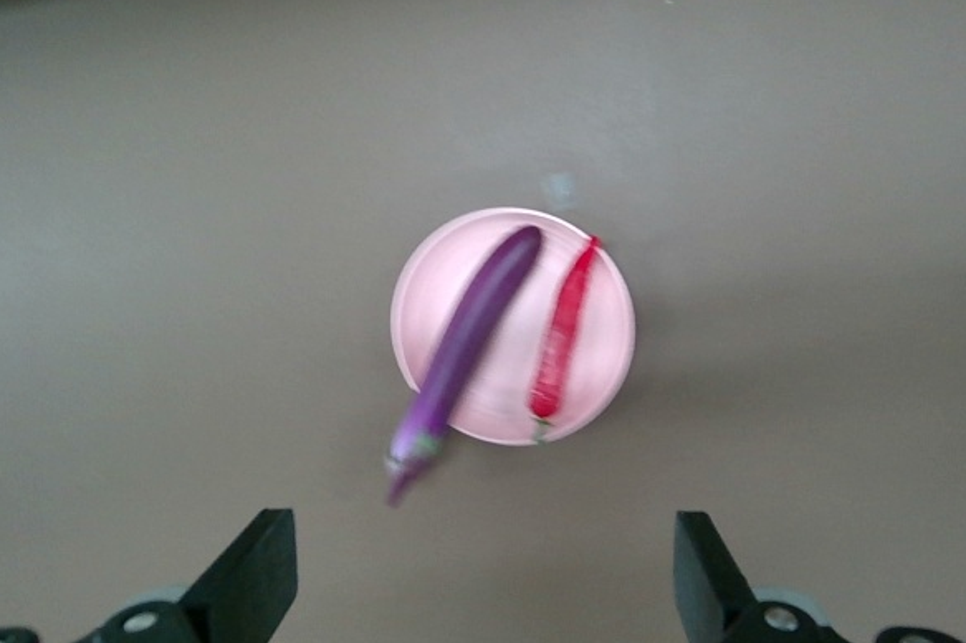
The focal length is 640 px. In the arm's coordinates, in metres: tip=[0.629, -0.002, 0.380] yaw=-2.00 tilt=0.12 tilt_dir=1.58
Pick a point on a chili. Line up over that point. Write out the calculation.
Chili: pixel (564, 336)
Where the gripper would land: (562, 299)
Gap right in the picture ≈ 0.002 m
Gap up in the picture ≈ -0.030 m
Picture right, in the arm's axes = (cos(yaw), sin(yaw)) = (cos(-2.00), sin(-2.00)) = (-0.416, -0.909)
Picture up, in the arm's axes = (-sin(yaw), cos(yaw)) = (0.909, -0.416)
Move = gap right × picture right + gap up × picture up = 0.002 × (-0.416, -0.909) + (-0.030) × (0.909, -0.416) = (-0.028, 0.011) m
New position = tip + move = (0.629, -0.002) + (-0.028, 0.011) = (0.601, 0.009) m
Length of the move = √((-0.028)² + 0.011²) = 0.030 m
Lined up already (within 0.02 m)? 0.030 ≥ 0.02, so no
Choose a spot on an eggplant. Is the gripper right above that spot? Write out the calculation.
Eggplant: pixel (473, 334)
Where the gripper would land: (562, 299)
Gap right in the picture ≈ -0.069 m
Gap up in the picture ≈ -0.025 m
Picture right, in the arm's axes = (cos(yaw), sin(yaw)) = (cos(-2.00), sin(-2.00)) = (-0.416, -0.909)
Picture up, in the arm's axes = (-sin(yaw), cos(yaw)) = (0.909, -0.416)
Move = gap right × picture right + gap up × picture up = -0.069 × (-0.416, -0.909) + (-0.025) × (0.909, -0.416) = (0.006, 0.073) m
New position = tip + move = (0.629, -0.002) + (0.006, 0.073) = (0.635, 0.071) m
Length of the move = √(0.006² + 0.073²) = 0.073 m
Lined up (within 0.02 m)? 0.073 ≥ 0.02, so no
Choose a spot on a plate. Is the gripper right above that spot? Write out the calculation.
Plate: pixel (616, 328)
Where the gripper would land: (562, 299)
Gap right in the picture ≈ 0.043 m
Gap up in the picture ≈ -0.025 m
Picture right, in the arm's axes = (cos(yaw), sin(yaw)) = (cos(-2.00), sin(-2.00)) = (-0.416, -0.909)
Picture up, in the arm's axes = (-sin(yaw), cos(yaw)) = (0.909, -0.416)
Move = gap right × picture right + gap up × picture up = 0.043 × (-0.416, -0.909) + (-0.025) × (0.909, -0.416) = (-0.041, -0.029) m
New position = tip + move = (0.629, -0.002) + (-0.041, -0.029) = (0.588, -0.031) m
Length of the move = √((-0.041)² + (-0.029)²) = 0.050 m
Lined up (within 0.02 m)? 0.050 ≥ 0.02, so no
